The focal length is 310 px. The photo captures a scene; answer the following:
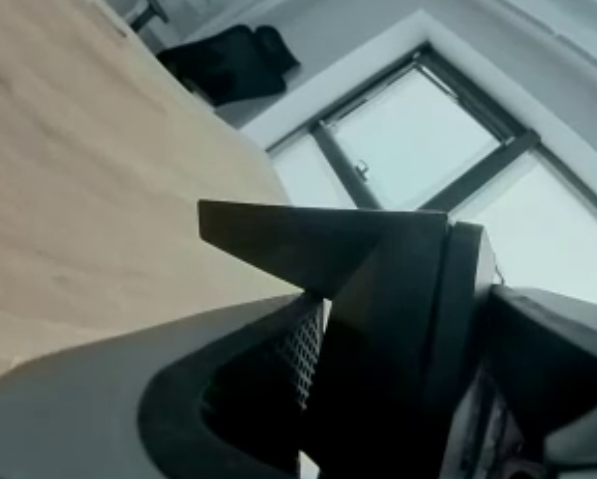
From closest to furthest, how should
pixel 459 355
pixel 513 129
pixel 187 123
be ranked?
pixel 459 355 < pixel 187 123 < pixel 513 129

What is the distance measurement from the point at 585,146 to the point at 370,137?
1154mm

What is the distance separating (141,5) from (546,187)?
2.423 metres

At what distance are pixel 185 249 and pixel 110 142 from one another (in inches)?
7.37

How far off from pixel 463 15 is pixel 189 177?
1615 mm

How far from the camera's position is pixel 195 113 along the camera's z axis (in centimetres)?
77.7

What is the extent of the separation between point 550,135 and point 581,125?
0.663 ft

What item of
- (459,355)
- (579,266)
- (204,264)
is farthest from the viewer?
(579,266)

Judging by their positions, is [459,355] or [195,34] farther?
[195,34]

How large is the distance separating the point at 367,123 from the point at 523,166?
93.4 centimetres

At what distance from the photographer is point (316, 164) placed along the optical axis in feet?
6.018

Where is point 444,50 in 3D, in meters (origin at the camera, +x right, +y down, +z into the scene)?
(0.822, -1.089, 1.462)

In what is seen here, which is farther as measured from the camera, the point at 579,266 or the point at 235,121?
the point at 235,121

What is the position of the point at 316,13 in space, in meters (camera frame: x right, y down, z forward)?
(0.034, -1.466, 1.742)

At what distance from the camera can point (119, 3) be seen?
1.718 meters

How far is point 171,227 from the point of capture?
0.479 meters

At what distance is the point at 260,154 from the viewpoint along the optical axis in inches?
42.62

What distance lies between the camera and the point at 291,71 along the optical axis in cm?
166.4

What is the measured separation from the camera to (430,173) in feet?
4.947

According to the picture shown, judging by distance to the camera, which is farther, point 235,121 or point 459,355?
point 235,121

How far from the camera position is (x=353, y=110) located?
1.794 metres

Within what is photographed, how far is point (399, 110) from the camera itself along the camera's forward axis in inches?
65.11

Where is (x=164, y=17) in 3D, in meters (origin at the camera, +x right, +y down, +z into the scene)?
(-0.723, -0.995, 1.299)
